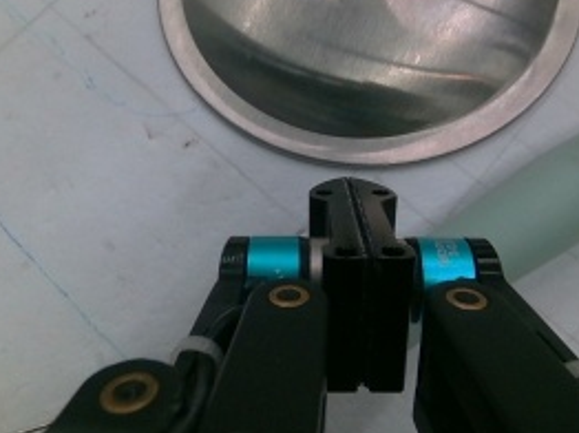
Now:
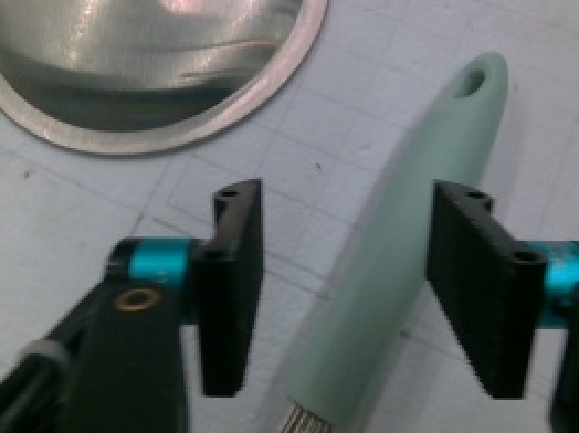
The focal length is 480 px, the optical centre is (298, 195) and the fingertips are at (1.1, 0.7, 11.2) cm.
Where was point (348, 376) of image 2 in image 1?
out of view
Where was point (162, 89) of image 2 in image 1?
[343, 92]
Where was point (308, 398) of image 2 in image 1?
out of view
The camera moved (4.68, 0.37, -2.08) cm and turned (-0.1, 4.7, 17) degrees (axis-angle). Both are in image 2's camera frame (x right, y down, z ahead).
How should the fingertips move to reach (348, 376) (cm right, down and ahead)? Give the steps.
Same point in image 1: out of view, so can't triangulate
Depth ≈ 13.6 cm
Right of the camera = (x - centre x) * depth / focal length = (348 - 298) * 13.6 / 480 = 1.4 cm
Down from the camera = (y - centre y) * depth / focal length = (376 - 195) * 13.6 / 480 = 5.1 cm
From the fingertips = (right, down, depth) - fingertips = (1.4, 5.1, 13.6) - (1.1, 0.7, 11.2) = (0.3, 4.4, 2.4) cm
Would the fingertips close on that exact spot? no
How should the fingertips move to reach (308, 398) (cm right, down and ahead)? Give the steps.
Same point in image 1: out of view, so can't triangulate
Depth ≈ 13.5 cm
Right of the camera = (x - centre x) * depth / focal length = (308 - 298) * 13.5 / 480 = 0.3 cm
Down from the camera = (y - centre y) * depth / focal length = (398 - 195) * 13.5 / 480 = 5.7 cm
From the fingertips = (right, down, depth) - fingertips = (0.3, 5.7, 13.5) - (1.1, 0.7, 11.2) = (-0.8, 5.0, 2.3) cm
Would the fingertips close on that exact spot? no
